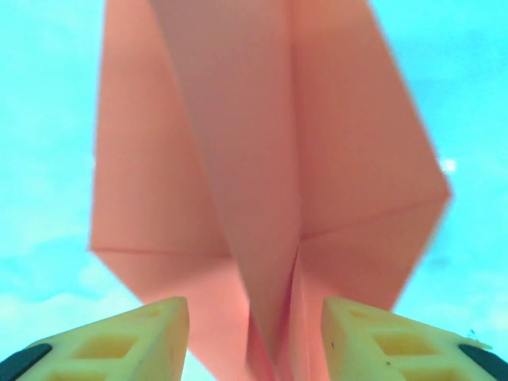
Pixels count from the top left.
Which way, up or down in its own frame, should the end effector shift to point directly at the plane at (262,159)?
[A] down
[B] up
B
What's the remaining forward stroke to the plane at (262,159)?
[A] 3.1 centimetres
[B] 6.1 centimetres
A
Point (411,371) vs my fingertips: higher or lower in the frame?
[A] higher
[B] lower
B
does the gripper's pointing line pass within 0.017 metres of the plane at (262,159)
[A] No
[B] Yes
A
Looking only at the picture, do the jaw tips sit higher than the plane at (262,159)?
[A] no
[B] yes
A
